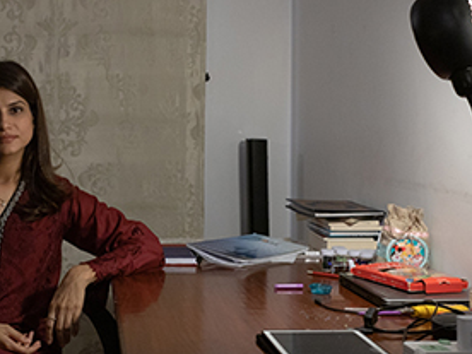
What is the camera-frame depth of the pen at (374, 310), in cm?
146.4
